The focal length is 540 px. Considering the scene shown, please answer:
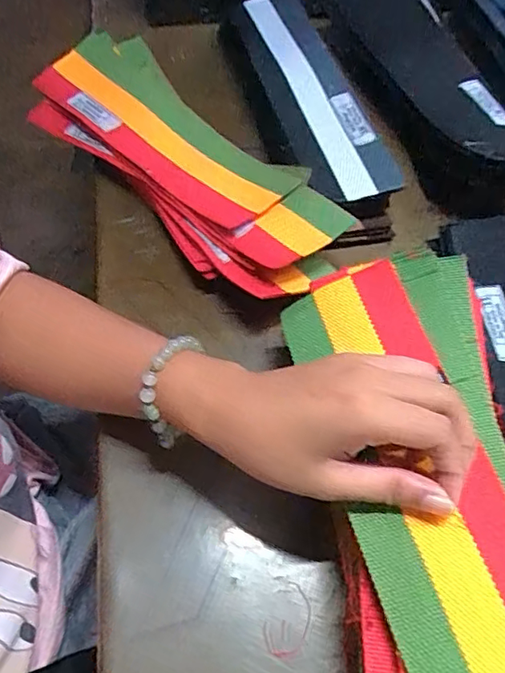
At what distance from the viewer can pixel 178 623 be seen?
0.303 meters

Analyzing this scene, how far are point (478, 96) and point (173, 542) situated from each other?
448 millimetres

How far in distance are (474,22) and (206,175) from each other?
1.188 feet

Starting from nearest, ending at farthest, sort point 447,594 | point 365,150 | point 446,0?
1. point 447,594
2. point 365,150
3. point 446,0

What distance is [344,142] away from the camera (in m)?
0.468

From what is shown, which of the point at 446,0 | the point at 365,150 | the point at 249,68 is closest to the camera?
the point at 365,150

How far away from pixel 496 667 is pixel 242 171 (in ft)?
1.220

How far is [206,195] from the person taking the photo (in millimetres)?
432

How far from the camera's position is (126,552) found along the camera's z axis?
325 mm

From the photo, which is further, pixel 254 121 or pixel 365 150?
pixel 254 121

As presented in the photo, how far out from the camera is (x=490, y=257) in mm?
408

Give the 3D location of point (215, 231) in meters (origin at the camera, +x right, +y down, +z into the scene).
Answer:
(-0.028, -0.080, 0.410)

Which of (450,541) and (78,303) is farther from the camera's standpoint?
(78,303)

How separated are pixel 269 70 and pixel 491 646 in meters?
0.493

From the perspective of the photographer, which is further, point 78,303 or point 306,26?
point 306,26

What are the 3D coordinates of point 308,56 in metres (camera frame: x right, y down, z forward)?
(0.055, -0.278, 0.535)

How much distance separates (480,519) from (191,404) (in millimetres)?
154

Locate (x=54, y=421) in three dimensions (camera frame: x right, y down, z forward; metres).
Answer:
(-0.187, 0.080, 0.507)

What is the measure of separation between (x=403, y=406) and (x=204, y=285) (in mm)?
213

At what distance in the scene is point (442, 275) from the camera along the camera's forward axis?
13.08 inches

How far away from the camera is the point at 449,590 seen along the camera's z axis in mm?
248

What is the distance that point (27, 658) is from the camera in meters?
0.360

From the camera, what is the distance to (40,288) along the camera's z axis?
0.364 m
